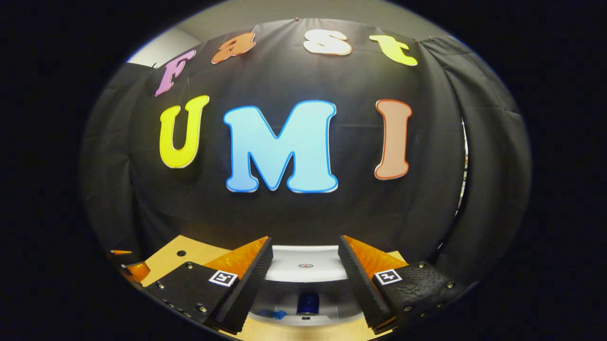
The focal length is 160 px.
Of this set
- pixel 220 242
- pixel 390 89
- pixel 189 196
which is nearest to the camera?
pixel 390 89

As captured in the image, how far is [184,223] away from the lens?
1.710ft

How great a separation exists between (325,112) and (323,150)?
0.125 m

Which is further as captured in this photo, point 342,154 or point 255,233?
point 255,233

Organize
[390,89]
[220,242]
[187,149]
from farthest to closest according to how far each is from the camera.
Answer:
[220,242] > [187,149] > [390,89]

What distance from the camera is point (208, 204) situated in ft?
1.575

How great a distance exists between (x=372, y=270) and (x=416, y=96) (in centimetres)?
61.6

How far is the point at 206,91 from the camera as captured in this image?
39.0 cm

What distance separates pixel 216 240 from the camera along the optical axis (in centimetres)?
53.4

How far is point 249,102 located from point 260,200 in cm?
35.8

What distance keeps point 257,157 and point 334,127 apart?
0.242 metres

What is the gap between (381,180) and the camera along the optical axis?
0.445m

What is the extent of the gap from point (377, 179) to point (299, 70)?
0.476 metres

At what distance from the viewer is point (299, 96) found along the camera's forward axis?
1.287 feet

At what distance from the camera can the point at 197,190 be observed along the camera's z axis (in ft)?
1.539

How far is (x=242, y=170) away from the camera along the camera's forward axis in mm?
433

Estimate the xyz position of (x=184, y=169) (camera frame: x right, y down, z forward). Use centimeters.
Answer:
(-46.5, -2.5, 45.0)

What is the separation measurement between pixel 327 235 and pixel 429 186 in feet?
1.439

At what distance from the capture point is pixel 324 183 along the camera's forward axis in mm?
430

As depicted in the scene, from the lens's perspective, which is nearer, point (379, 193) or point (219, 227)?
point (379, 193)

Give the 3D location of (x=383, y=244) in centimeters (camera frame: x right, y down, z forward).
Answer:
(33.1, 32.9, 50.8)

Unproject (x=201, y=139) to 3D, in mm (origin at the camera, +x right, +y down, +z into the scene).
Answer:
(-358, -138, 425)
